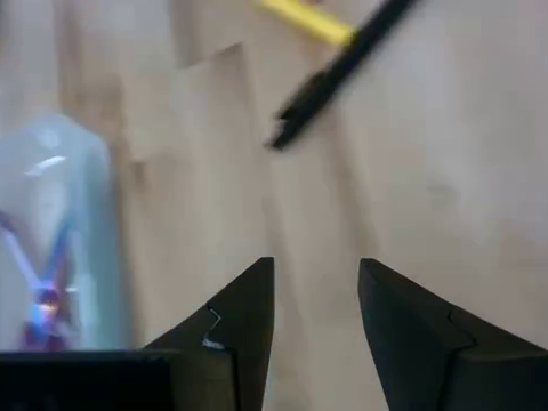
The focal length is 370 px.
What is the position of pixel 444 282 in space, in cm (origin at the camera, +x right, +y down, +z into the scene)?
(7.1, 3.2, 15.2)

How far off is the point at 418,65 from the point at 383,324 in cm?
12.7

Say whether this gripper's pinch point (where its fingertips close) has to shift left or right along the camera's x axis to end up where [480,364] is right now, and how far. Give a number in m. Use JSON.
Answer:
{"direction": "right", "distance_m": 0.016}

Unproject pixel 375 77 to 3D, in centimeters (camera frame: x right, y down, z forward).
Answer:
(4.8, -6.0, 17.3)

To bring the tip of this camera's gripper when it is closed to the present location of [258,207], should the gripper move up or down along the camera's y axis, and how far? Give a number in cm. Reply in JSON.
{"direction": "up", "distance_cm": 1.9}

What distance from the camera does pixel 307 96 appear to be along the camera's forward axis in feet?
0.59

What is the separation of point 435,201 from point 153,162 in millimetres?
158

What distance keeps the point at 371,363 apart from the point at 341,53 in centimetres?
14.4

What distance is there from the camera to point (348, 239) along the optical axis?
17.1 cm

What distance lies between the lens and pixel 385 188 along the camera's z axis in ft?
0.55

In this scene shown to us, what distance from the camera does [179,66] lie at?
0.22m

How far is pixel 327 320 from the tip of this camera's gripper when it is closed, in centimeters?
7.2

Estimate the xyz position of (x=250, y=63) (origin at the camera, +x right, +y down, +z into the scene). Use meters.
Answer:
(-0.013, -0.077, 0.202)

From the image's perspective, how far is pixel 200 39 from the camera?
0.22m

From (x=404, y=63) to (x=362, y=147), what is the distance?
43 mm

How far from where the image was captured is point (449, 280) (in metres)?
0.15

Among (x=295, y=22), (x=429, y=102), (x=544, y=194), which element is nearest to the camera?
(x=544, y=194)

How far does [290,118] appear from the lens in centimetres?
18.3

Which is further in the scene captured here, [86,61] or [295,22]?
[86,61]

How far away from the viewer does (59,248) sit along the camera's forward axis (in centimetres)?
23.7

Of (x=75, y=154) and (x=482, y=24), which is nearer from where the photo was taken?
(x=482, y=24)

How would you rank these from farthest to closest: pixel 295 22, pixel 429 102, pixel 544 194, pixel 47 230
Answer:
pixel 47 230 → pixel 295 22 → pixel 429 102 → pixel 544 194

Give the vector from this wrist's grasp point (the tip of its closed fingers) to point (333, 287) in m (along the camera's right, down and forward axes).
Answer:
(0.015, 0.018, 0.062)

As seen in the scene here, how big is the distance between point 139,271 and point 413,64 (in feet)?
0.60

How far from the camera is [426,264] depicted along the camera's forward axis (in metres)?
0.16

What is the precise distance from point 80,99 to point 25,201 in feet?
0.26

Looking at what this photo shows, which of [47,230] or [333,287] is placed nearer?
[333,287]
